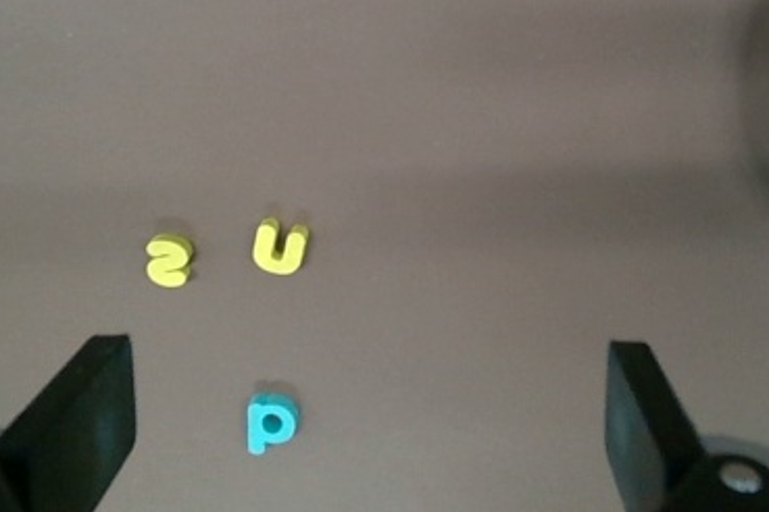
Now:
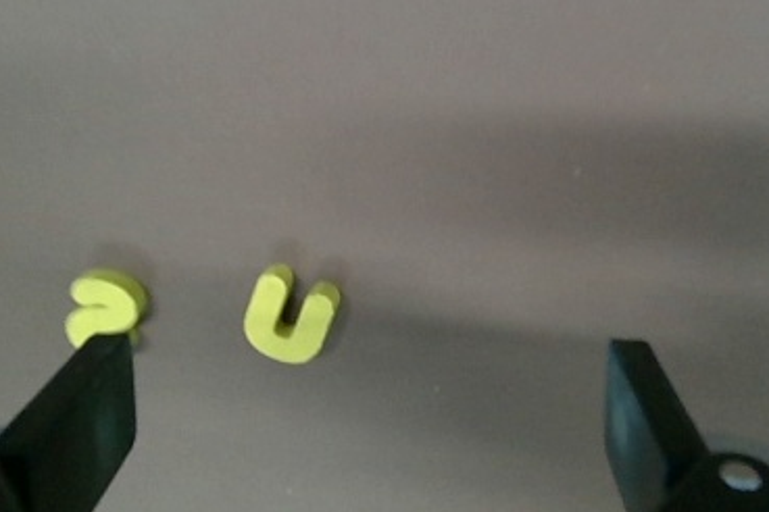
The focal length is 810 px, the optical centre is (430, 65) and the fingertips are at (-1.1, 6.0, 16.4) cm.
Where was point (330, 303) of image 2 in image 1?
[302, 236]
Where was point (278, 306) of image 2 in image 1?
[271, 242]
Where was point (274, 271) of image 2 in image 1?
[266, 222]
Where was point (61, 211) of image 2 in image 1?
[132, 201]
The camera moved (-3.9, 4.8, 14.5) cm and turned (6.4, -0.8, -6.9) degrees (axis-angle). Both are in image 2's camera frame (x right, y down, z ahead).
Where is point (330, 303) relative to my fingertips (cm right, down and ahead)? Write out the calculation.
Same point in image 1: (302, 236)
Lens distortion: small
Without the rotation = (302, 236) rotated by (-6.4, 0.8, 6.9) degrees = (284, 316)
Disparity in x = 284 - 330 = -46 px
Pixels from centre = 284 - 430 = -146 px
Depth = (focal length * move right - pixels from centre * move ahead) / disparity = (810 * (-3.9) - (-146) * 14.5) / (-46) = (-3159 - (-2117)) / (-46) = -1042 / (-46) = 22.7 cm
Right of the camera = (x - centre x) * depth / focal length = (330 - 430) * 22.7 / 810 = -2.8 cm
Down from the camera = (y - centre y) * depth / focal length = (303 - 65) * 22.7 / 810 = 6.7 cm
From the fingertips = (right, down, depth) - fingertips = (-2.8, 6.7, 22.7) - (-1.1, 6.0, 16.4) = (-1.7, 0.7, 6.3) cm
Between the fingers? no
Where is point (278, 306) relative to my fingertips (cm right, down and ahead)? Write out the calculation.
Same point in image 1: (271, 242)
Lens distortion: small
Without the rotation = (271, 242) rotated by (-6.4, 0.8, 6.9) degrees = (252, 318)
Disparity in x = 252 - 278 = -26 px
Pixels from centre = 252 - 430 = -178 px
Depth = (focal length * move right - pixels from centre * move ahead) / disparity = (810 * (-3.9) - (-178) * 14.5) / (-26) = (-3159 - (-2581)) / (-26) = -578 / (-26) = 22.2 cm
Right of the camera = (x - centre x) * depth / focal length = (278 - 430) * 22.2 / 810 = -4.2 cm
Down from the camera = (y - centre y) * depth / focal length = (306 - 65) * 22.2 / 810 = 6.6 cm
From the fingertips = (right, down, depth) - fingertips = (-4.2, 6.6, 22.2) - (-1.1, 6.0, 16.4) = (-3.1, 0.6, 5.8) cm
Between the fingers? no
